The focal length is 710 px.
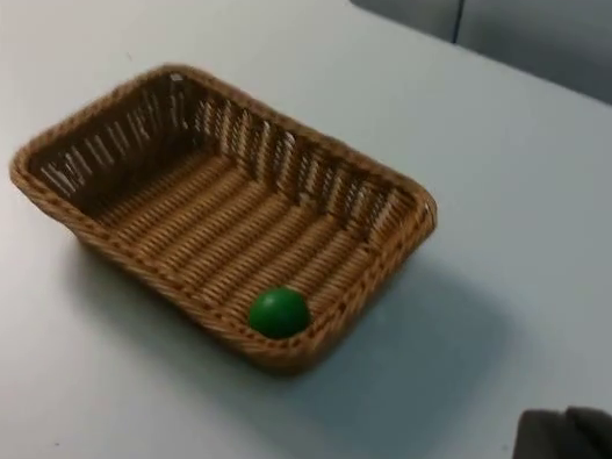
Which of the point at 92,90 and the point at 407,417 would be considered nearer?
the point at 407,417

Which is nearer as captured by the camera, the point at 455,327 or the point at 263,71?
the point at 455,327

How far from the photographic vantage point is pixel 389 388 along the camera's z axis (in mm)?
498

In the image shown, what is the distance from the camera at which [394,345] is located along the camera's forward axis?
524mm

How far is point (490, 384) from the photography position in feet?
1.659

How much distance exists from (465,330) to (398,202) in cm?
11.0

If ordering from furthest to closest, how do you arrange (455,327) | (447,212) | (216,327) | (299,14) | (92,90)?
(299,14), (92,90), (447,212), (455,327), (216,327)

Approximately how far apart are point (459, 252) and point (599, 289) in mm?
113

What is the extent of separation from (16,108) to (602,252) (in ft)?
1.817

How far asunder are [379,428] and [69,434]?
0.207 meters

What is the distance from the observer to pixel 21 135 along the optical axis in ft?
2.192

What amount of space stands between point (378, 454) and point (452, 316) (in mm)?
134

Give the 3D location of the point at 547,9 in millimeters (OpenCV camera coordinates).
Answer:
(260, -236, 790)

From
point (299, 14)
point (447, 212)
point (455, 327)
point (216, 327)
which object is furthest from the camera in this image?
point (299, 14)

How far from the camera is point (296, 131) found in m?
0.586

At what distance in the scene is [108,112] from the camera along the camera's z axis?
0.599 meters

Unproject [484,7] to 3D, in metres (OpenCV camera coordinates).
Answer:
(0.202, -0.250, 0.826)

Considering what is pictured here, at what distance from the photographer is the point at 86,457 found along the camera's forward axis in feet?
1.481

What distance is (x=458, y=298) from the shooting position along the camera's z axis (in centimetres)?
56.0

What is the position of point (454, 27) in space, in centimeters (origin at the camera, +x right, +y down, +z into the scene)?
(17.6, -24.0, 86.6)

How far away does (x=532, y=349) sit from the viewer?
529mm

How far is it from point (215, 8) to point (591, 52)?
422 mm

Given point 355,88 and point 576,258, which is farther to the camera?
point 355,88
